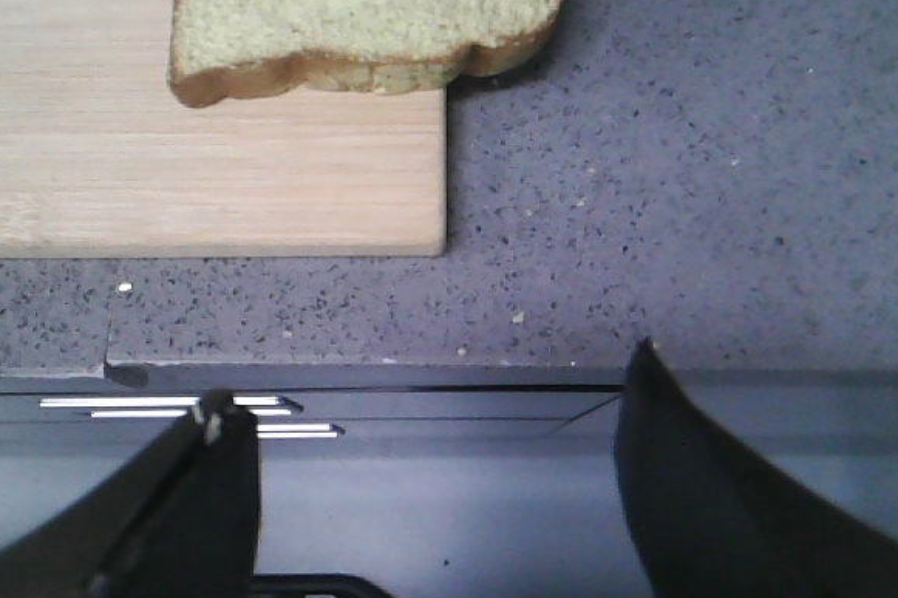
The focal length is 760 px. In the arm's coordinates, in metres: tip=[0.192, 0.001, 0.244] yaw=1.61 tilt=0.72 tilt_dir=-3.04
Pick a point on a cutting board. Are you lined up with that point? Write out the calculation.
Cutting board: at (67, 152)
Spot straight below the gripper: (475, 506)
Gap right in the picture ≈ -0.131 m
Gap up in the picture ≈ 0.110 m
Picture right, in the arm's axes = (cos(yaw), sin(yaw)) = (cos(1.61), sin(1.61)) = (-0.039, 0.999)
Picture up, in the arm's axes = (-sin(yaw), cos(yaw)) = (-0.999, -0.039)
Move = gap right × picture right + gap up × picture up = -0.131 × (-0.039, 0.999) + 0.110 × (-0.999, -0.039) = (-0.105, -0.135) m
Goal = tip + move = (0.192, 0.001) + (-0.105, -0.135) = (0.087, -0.134) m
Distance to move = √((-0.105)² + (-0.135)²) = 0.171 m
Lined up (within 0.02 m)? 0.171 ≥ 0.02, so no
